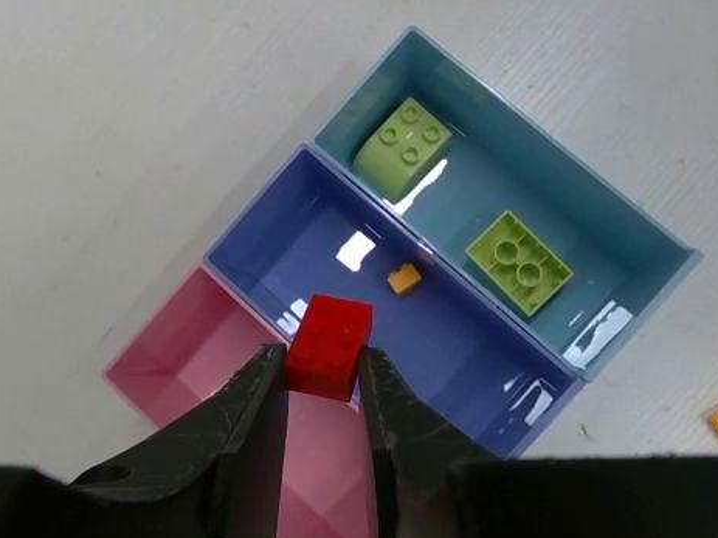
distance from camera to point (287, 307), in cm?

roughly 34.5 cm

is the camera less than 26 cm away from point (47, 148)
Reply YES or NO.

NO

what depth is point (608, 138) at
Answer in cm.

roughly 34.3 cm

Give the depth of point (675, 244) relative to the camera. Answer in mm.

roughly 266 mm

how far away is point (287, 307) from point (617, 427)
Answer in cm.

roughly 19.2 cm

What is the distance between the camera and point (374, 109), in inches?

roughly 12.5 in

